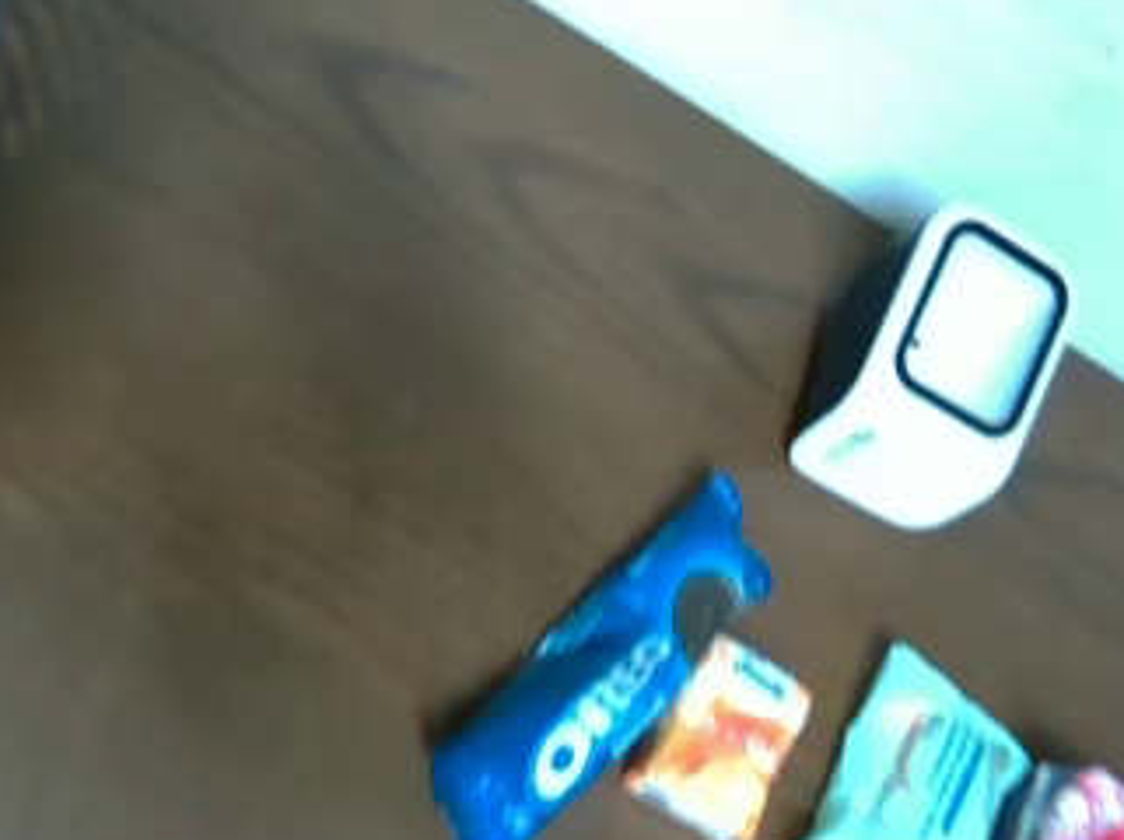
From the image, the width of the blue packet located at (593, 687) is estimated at 56 mm.
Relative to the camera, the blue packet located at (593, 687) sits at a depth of 436 mm.
